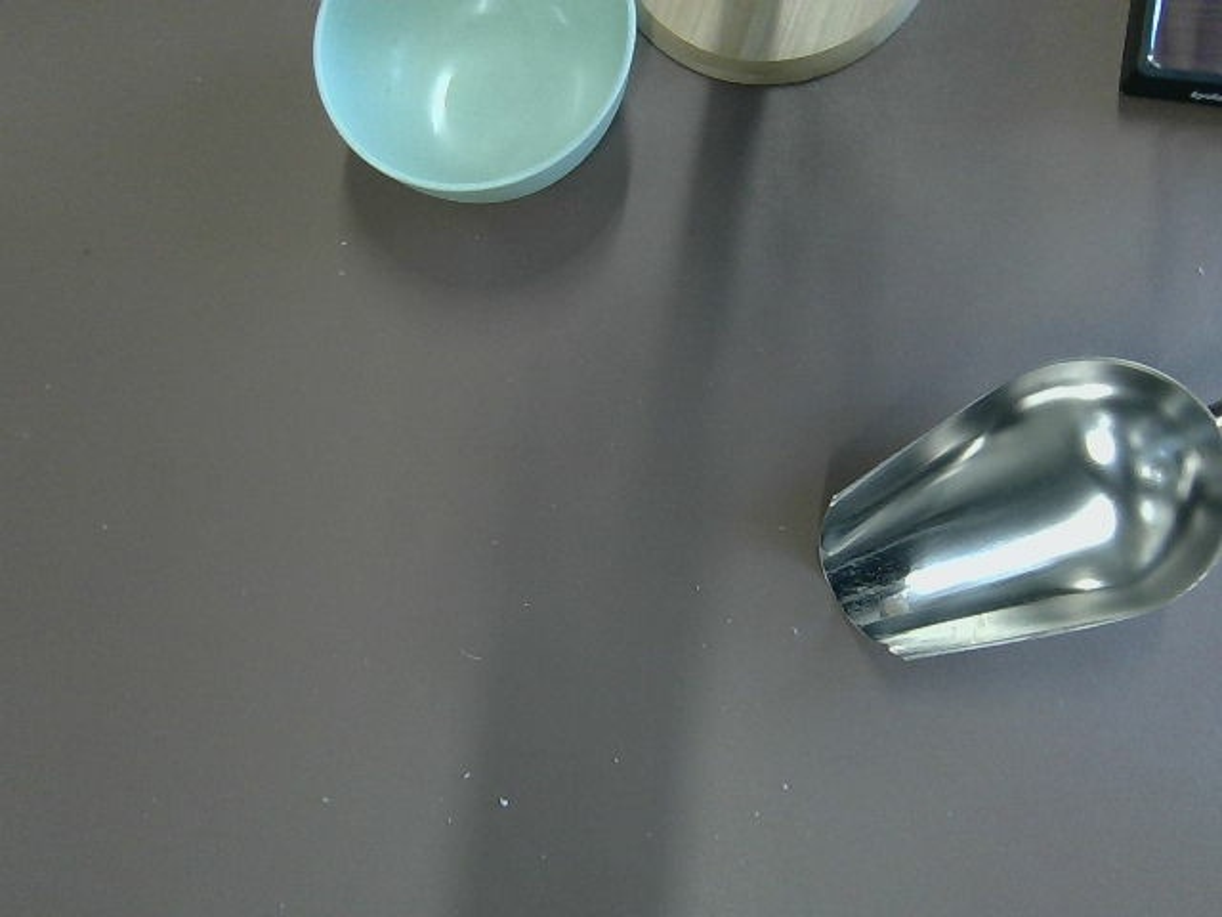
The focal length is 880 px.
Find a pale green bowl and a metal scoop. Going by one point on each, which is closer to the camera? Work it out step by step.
Pale green bowl: at (474, 86), depth: about 41.0 cm
Metal scoop: at (1022, 507), depth: about 33.3 cm
Depths: 33.3 < 41.0
Closer to the camera: metal scoop
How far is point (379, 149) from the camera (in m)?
0.375
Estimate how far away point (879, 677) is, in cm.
36.4
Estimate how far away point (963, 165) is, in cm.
38.7
